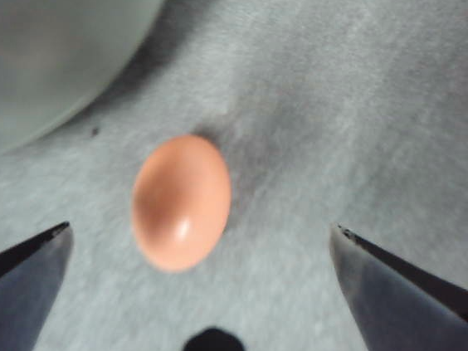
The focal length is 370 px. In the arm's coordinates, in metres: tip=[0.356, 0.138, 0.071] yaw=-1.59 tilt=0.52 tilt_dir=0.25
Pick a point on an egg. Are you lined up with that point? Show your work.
Egg: at (182, 202)
Spot straight below the gripper: (217, 229)
Gap right in the picture ≈ -0.014 m
Gap up in the picture ≈ 0.011 m
Picture right, in the arm's axes = (cos(yaw), sin(yaw)) = (cos(-1.59), sin(-1.59)) = (-0.019, -1.000)
Picture up, in the arm's axes = (-sin(yaw), cos(yaw)) = (1.000, -0.019)
Move = gap right × picture right + gap up × picture up = -0.014 × (-0.019, -1.000) + 0.011 × (1.000, -0.019) = (0.011, 0.014) m
Goal = tip + move = (0.356, 0.138) + (0.011, 0.014) = (0.367, 0.152) m
Distance to move = √(0.011² + 0.014²) = 0.018 m
Lined up (within 0.02 m)? 0.018 < 0.02, so yes
